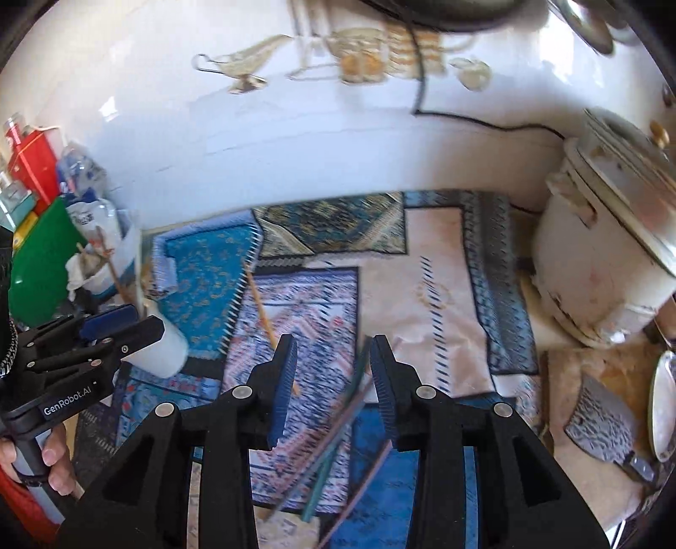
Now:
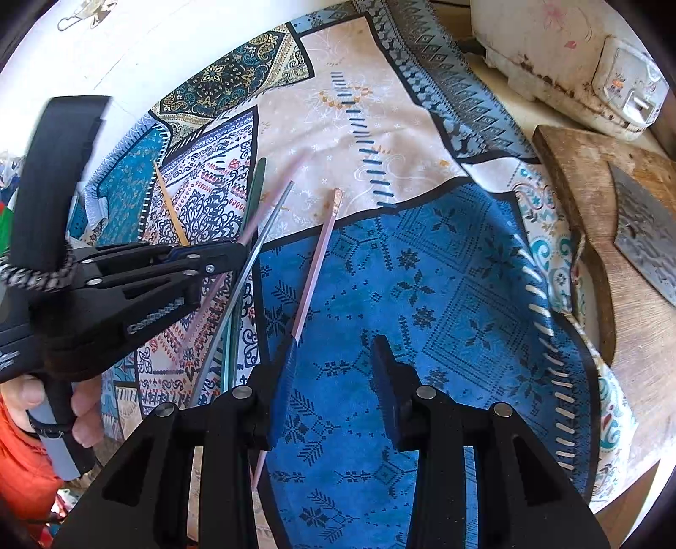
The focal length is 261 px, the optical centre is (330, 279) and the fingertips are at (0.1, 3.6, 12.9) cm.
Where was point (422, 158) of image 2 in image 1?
[472, 372]
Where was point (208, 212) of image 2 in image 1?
[313, 358]
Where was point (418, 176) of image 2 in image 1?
[467, 384]
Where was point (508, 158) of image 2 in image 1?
[520, 375]
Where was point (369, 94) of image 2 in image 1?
[451, 304]
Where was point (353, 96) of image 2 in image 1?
[440, 303]
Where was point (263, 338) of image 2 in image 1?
[353, 463]
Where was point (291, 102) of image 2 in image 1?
[390, 281]
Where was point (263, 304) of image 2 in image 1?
[356, 443]
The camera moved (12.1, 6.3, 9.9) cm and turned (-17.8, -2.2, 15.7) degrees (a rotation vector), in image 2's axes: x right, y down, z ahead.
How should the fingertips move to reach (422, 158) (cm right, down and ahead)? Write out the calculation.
Match in image 1: (472, 372)
Lens distortion: too large to triangulate
Depth ≈ 16.5 cm
Right of the camera ≈ 6.6 cm
Down from the camera ≈ -8.6 cm
From the fingertips = (right, down, depth) − fingertips = (6.6, -8.6, 16.5) − (0.1, 3.6, 12.9) = (6.5, -12.2, 3.6) cm
Would closing now pinch that exact spot? no
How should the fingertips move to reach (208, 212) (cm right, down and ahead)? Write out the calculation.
Match in image 1: (313, 358)
Lens distortion: too large to triangulate
Depth ≈ 22.4 cm
Right of the camera ≈ -11.7 cm
Down from the camera ≈ -6.4 cm
From the fingertips = (right, down, depth) − fingertips = (-11.7, -6.4, 22.4) − (0.1, 3.6, 12.9) = (-11.8, -10.0, 9.5) cm
Would closing now pinch that exact spot? no
